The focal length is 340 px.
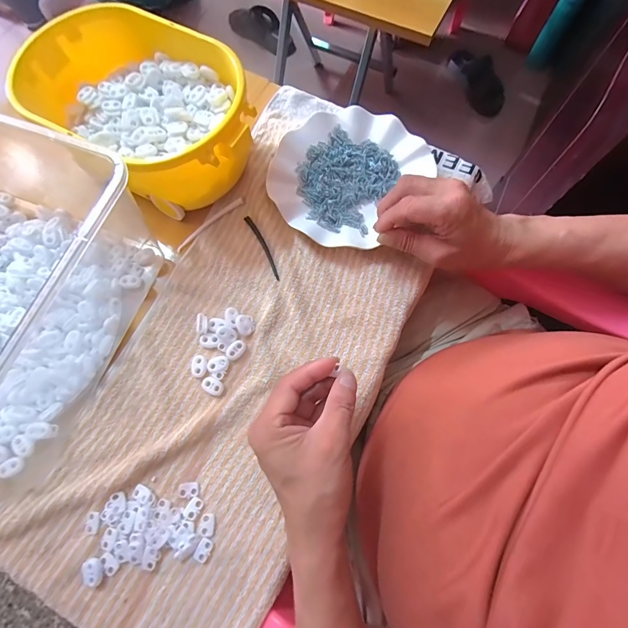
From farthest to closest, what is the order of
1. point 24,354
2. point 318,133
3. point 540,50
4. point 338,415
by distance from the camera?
point 540,50 → point 318,133 → point 24,354 → point 338,415

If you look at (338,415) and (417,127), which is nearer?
(338,415)

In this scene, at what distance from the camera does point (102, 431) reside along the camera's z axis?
0.340 metres

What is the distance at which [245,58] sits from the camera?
1231 mm

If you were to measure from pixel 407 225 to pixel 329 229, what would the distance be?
0.286ft

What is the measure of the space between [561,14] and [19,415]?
1582 millimetres

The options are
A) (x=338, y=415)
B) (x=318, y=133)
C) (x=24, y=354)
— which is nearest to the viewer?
(x=338, y=415)

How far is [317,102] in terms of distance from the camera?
0.453 metres

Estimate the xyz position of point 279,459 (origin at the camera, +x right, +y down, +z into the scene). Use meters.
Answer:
(-0.024, 0.103, 0.244)

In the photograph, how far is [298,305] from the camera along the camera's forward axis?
371mm

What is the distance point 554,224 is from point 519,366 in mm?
162

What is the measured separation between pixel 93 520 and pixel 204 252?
280 mm

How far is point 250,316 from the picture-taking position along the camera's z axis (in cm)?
36.8

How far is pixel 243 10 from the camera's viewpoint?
45.23 inches

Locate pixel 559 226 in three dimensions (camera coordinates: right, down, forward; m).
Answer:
(0.240, -0.086, 0.337)

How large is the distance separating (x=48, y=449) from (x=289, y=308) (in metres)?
0.267

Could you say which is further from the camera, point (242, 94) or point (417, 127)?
point (417, 127)

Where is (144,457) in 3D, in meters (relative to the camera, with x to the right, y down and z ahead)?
(-0.159, 0.134, 0.323)

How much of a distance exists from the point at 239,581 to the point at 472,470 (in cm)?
22.2

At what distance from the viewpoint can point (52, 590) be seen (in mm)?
301

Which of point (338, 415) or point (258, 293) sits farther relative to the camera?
point (258, 293)

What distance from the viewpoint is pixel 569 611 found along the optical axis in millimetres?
170

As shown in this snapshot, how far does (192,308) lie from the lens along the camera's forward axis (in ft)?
1.228
